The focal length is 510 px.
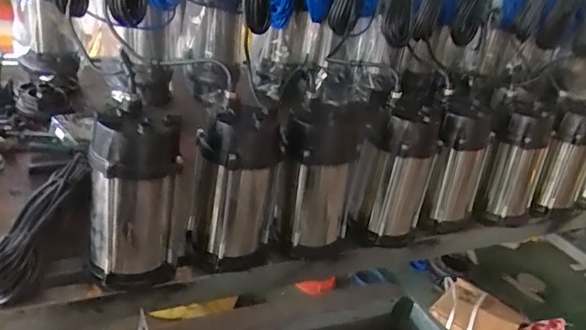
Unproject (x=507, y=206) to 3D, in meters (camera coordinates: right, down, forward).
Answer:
(0.463, 0.089, 1.110)

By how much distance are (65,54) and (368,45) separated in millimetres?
870

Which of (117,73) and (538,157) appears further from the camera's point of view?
(117,73)

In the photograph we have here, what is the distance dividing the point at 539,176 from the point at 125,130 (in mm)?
876

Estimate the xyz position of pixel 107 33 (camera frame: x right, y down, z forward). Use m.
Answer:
(-0.497, -0.351, 1.371)

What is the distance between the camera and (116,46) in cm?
140.5

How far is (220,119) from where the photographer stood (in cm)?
76.3

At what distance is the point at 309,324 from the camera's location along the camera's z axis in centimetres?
78.9

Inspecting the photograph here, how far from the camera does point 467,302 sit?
172.0 centimetres

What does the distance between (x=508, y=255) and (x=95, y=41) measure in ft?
7.05

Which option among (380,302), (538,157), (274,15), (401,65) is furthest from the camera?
(401,65)

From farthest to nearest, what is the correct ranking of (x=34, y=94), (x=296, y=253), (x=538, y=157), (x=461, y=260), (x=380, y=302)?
(x=461, y=260) > (x=34, y=94) > (x=538, y=157) > (x=296, y=253) > (x=380, y=302)

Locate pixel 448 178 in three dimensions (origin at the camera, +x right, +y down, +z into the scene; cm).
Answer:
(30.6, 2.6, 101.0)

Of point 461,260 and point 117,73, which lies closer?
point 117,73

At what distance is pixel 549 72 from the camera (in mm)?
1725

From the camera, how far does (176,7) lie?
4.848 feet

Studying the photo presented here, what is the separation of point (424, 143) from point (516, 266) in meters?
1.99

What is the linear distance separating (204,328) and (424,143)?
18.67 inches

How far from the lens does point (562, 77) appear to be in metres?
1.72

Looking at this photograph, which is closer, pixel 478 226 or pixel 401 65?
pixel 478 226

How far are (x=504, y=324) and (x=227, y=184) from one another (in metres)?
1.20

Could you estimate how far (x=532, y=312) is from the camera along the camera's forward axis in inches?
88.69

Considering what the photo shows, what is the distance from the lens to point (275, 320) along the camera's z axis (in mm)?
773
